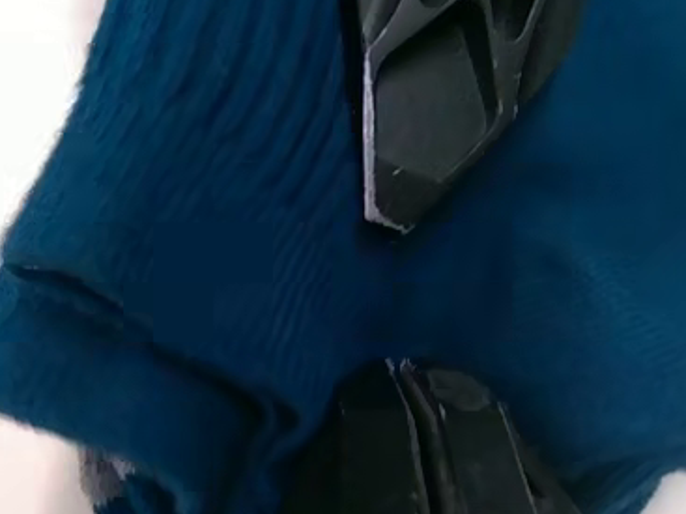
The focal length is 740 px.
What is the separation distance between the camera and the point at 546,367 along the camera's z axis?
0.087 meters

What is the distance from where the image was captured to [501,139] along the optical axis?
99 millimetres

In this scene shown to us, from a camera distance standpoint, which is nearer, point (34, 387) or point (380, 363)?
point (34, 387)

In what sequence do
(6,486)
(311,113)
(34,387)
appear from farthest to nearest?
(6,486) → (311,113) → (34,387)

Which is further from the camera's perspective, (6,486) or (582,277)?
(6,486)

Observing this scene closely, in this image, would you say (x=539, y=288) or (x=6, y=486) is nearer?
(x=539, y=288)

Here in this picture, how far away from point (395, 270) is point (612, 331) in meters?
0.027

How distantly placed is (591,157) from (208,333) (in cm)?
5.8

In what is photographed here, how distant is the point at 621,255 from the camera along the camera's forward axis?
9.3cm

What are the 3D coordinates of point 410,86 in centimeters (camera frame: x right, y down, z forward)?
(0.8, -2.0, 9.1)

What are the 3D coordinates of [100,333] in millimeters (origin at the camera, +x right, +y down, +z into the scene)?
(-23, 7, 69)

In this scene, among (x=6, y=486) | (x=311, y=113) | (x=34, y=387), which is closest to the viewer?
(x=34, y=387)

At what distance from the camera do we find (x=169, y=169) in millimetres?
75

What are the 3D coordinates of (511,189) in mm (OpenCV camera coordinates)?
(22, -9, 100)

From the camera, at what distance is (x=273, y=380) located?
79 mm

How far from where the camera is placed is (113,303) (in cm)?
6.8

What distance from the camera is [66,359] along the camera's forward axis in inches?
2.65

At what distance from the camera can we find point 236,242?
8.0 centimetres

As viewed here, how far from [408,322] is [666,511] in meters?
0.058

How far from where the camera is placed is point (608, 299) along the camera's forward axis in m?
0.088

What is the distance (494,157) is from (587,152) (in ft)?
0.044

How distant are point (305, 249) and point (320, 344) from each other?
0.037 ft
